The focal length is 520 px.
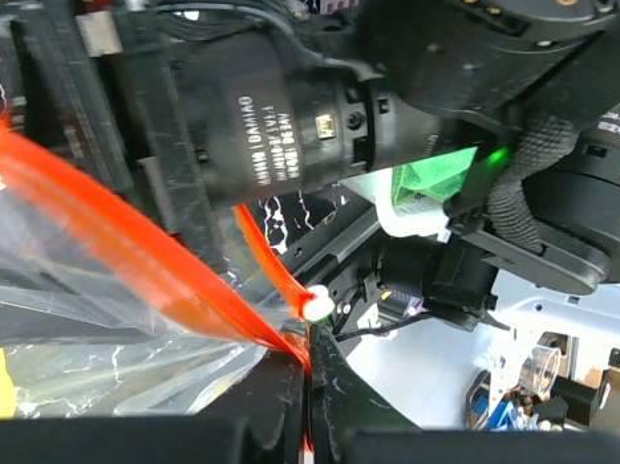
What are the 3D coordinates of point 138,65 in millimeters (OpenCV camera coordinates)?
(-44, -42, 134)

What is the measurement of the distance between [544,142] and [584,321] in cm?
29.2

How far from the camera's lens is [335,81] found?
0.160 meters

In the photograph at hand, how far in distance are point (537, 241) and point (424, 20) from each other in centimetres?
8.8

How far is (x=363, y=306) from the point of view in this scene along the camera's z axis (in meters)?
0.535

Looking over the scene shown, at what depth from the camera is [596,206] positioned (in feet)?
0.533

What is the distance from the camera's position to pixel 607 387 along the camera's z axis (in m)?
4.069

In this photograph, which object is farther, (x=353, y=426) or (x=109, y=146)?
(x=109, y=146)

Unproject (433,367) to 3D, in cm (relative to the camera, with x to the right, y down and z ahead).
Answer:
(17.6, 19.4, 72.6)

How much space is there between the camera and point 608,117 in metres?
0.165

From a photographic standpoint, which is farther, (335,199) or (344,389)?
(335,199)

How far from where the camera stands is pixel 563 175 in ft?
0.555

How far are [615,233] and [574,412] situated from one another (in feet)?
14.620

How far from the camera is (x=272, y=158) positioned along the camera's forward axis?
0.534 ft

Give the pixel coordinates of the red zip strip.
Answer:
(144, 259)

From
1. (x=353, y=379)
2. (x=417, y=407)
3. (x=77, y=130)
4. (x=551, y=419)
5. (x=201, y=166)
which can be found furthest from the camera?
(x=551, y=419)

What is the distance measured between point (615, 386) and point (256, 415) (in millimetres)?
4899

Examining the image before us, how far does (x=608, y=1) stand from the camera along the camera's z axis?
0.102 meters
